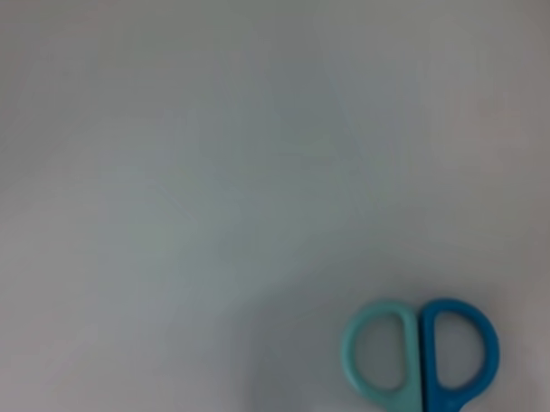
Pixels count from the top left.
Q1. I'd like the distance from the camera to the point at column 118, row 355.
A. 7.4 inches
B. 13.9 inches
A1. A

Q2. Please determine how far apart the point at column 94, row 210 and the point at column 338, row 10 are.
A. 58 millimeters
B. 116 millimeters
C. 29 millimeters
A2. B

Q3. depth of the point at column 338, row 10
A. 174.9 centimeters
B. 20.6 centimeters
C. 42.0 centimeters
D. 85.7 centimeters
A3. B

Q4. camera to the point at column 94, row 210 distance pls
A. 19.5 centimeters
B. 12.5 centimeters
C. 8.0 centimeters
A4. A

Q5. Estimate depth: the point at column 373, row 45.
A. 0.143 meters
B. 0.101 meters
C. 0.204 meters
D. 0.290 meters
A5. C

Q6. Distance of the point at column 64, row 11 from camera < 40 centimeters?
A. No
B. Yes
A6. B

